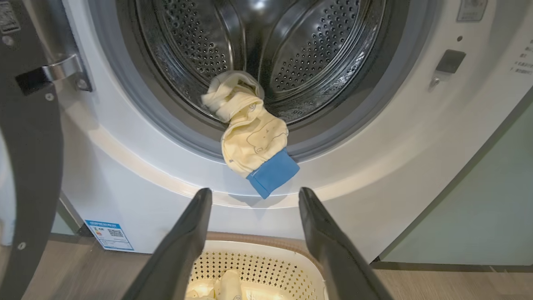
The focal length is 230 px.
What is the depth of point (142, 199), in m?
0.378
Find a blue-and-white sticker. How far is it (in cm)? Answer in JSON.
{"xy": [109, 235], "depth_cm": 46.8}
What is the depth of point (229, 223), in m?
0.413
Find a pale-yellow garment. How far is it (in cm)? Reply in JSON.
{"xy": [251, 137], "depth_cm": 31.5}
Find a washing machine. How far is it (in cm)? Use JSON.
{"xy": [146, 193], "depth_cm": 36.5}
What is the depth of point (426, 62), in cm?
23.1
